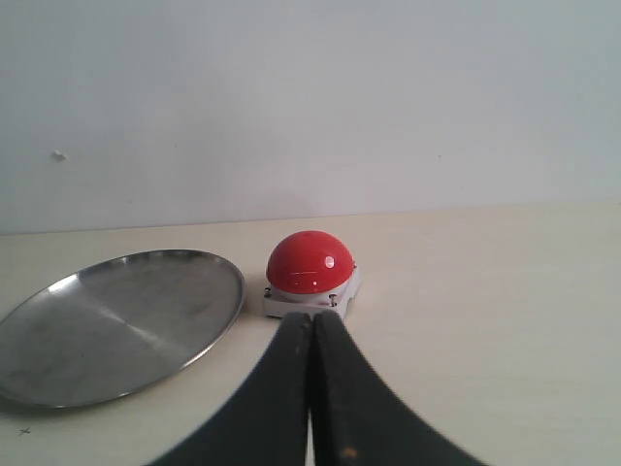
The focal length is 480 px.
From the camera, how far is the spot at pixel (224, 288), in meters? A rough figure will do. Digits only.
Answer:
0.54
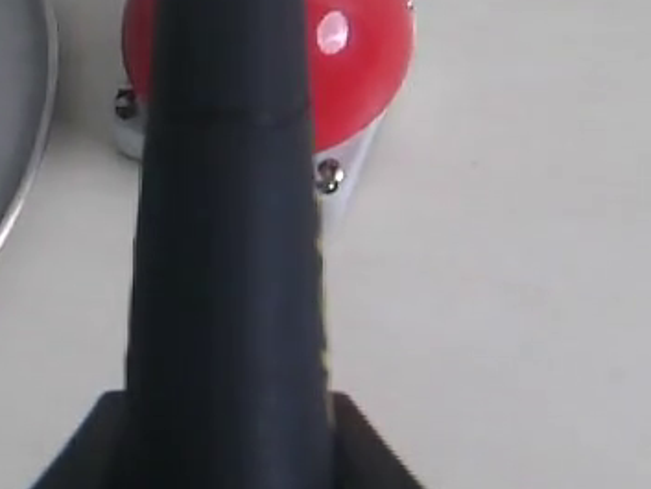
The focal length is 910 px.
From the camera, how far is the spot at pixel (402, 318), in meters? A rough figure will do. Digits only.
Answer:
0.29
